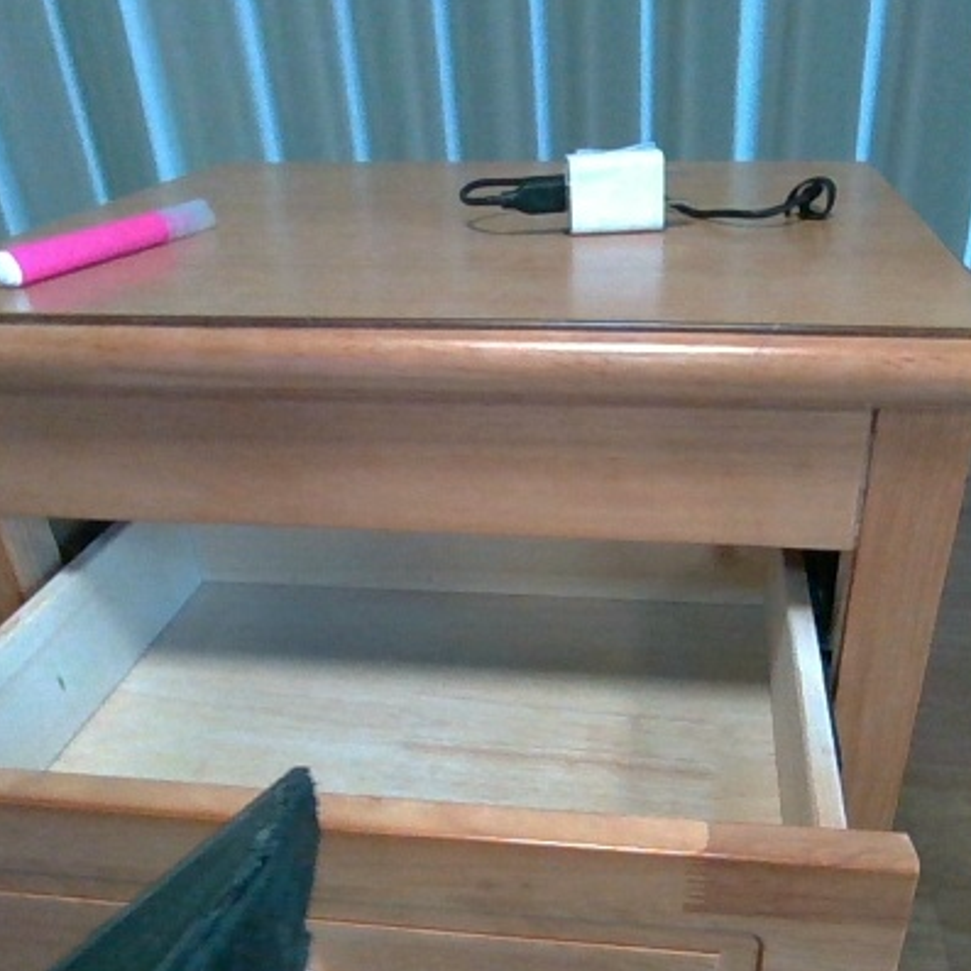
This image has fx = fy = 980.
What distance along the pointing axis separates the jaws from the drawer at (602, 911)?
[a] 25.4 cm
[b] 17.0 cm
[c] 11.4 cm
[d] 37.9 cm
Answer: c
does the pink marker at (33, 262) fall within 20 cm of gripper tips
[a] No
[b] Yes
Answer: a
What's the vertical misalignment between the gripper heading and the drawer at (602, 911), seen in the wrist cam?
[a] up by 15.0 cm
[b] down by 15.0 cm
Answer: b
